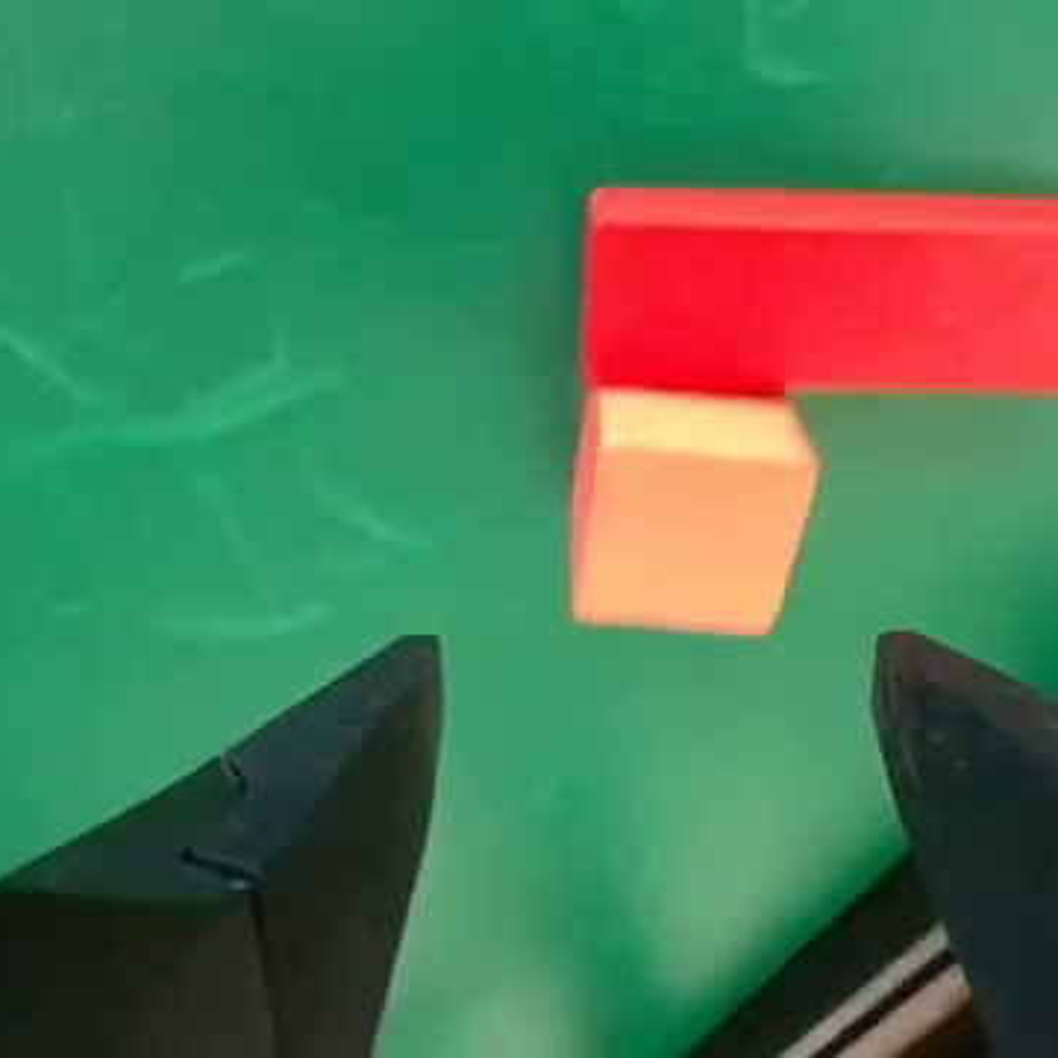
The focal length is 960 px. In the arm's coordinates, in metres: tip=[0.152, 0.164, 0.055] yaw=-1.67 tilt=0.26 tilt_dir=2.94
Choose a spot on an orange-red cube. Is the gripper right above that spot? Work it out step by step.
Orange-red cube: at (683, 512)
Where the gripper would land: (678, 596)
Offset right in the picture ≈ 0.000 m
Offset up in the picture ≈ 0.011 m
Picture right, in the arm's axes = (cos(yaw), sin(yaw)) = (cos(-1.67), sin(-1.67)) = (-0.099, -0.995)
Picture up, in the arm's axes = (-sin(yaw), cos(yaw)) = (0.995, -0.099)
Move = offset right · picture right + offset up · picture up = 0.000 · (-0.099, -0.995) + 0.011 · (0.995, -0.099) = (0.011, -0.001) m
Goal = tip + move = (0.152, 0.164) + (0.011, -0.001) = (0.163, 0.163) m
Distance to move = √(0.011² + (-0.001)²) = 0.011 m
Lined up (within 0.02 m)? 0.011 < 0.02, so yes
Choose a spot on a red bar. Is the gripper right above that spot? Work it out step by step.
Red bar: at (862, 289)
Where the gripper would land: (678, 596)
Offset right in the picture ≈ 0.022 m
Offset up in the picture ≈ 0.032 m
Picture right, in the arm's axes = (cos(yaw), sin(yaw)) = (cos(-1.67), sin(-1.67)) = (-0.099, -0.995)
Picture up, in the arm's axes = (-sin(yaw), cos(yaw)) = (0.995, -0.099)
Move = offset right · picture right + offset up · picture up = 0.022 · (-0.099, -0.995) + 0.032 · (0.995, -0.099) = (0.030, -0.025) m
Goal = tip + move = (0.152, 0.164) + (0.030, -0.025) = (0.182, 0.139) m
Distance to move = √(0.030² + (-0.025)²) = 0.039 m
Lined up (within 0.02 m)? 0.039 ≥ 0.02, so no
